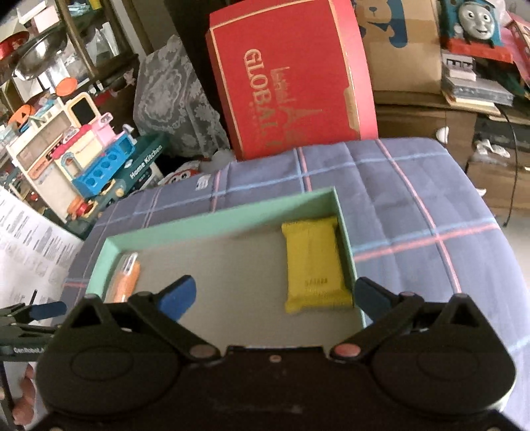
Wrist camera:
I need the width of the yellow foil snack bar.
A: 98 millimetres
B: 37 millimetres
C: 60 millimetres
C: 60 millimetres
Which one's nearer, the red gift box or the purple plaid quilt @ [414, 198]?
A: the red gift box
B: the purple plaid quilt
B: the purple plaid quilt
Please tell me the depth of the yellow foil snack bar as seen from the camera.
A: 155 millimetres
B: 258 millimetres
B: 258 millimetres
